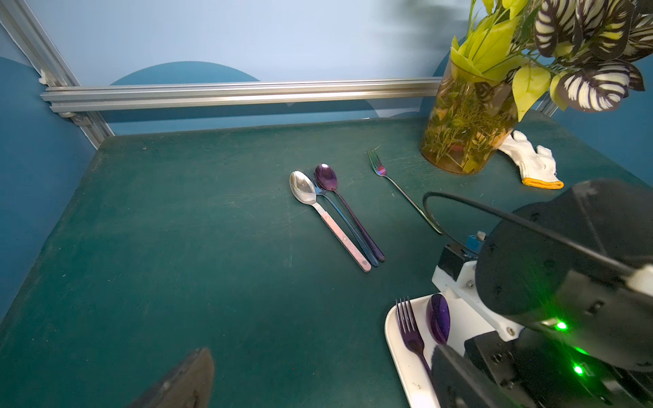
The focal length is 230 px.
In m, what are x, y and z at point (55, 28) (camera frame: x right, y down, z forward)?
(-0.442, -0.295, 0.379)

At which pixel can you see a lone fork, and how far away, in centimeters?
(377, 166), 45.8 centimeters

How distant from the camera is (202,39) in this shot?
42.5 cm

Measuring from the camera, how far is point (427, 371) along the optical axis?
0.25m

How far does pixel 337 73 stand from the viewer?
512mm

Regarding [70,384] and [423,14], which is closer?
[70,384]

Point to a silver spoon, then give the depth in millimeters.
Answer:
(303, 187), 387 millimeters

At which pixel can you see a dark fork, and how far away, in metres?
[373, 261], 0.332 metres

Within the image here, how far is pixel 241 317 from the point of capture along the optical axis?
28.0 cm

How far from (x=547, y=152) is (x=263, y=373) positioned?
682 millimetres

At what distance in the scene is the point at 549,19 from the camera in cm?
25.1

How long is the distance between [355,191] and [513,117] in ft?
0.94

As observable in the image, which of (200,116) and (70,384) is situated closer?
(70,384)

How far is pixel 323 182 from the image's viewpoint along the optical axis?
401 mm

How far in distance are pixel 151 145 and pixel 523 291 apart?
597 mm

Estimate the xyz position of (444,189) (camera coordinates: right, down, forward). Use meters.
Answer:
(0.235, -0.049, 0.438)

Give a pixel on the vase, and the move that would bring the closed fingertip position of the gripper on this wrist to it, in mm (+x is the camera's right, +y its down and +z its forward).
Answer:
(466, 134), offset (264, -193, 322)

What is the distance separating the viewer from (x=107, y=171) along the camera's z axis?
1.371 feet

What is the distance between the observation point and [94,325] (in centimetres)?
26.6

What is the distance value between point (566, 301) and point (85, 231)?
0.52 m

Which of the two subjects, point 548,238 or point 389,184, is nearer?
point 548,238
